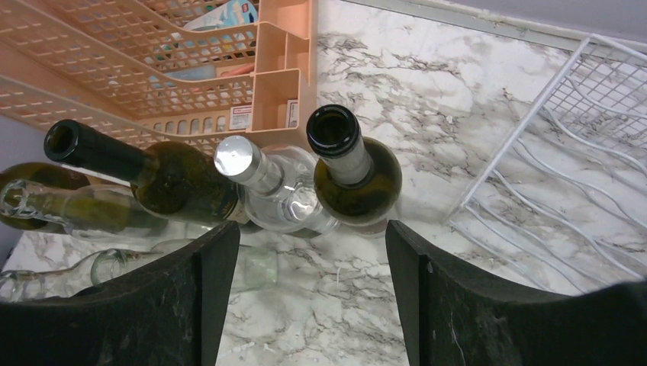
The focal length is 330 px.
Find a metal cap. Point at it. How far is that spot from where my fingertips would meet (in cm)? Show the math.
Where the fingertips would meet: pixel (313, 227), depth ≈ 14.9 cm
Metal cap: pixel (236, 156), depth ≈ 24.7 cm
Forward = object depth - fingertip depth = 24.7 - 14.9 = 9.8 cm
Right of the fingertips ≈ -6.1 cm
Down from the fingertips ≈ -4.0 cm
Straight-line distance = sqrt(forward^2 + right^2 + down^2) = sqrt(9.8^2 + (-6.1)^2 + (-4.0)^2) = 12.2 cm
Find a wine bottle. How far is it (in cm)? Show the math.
Location: (182, 191)
Edge pixels: (46, 153), (236, 193)
Apparent size = sqrt((236 - 46)^2 + (193 - 153)^2) = 194 px
True size ≈ 16.9 cm
Distance from the camera = focal length * true size / apparent size = 330 * 16.9 / 194 = 28.7 cm
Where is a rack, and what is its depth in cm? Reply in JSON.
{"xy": [91, 51], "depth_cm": 38.5}
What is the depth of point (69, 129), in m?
0.214
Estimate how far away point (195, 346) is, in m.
0.098
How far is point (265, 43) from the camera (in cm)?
46.3
